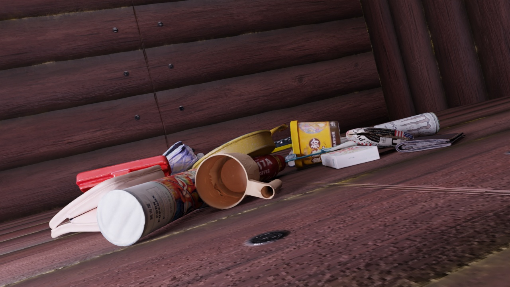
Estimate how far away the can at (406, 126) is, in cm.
89.8
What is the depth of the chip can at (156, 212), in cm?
54.9
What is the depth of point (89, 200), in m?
0.682
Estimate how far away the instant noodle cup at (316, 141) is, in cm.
89.9
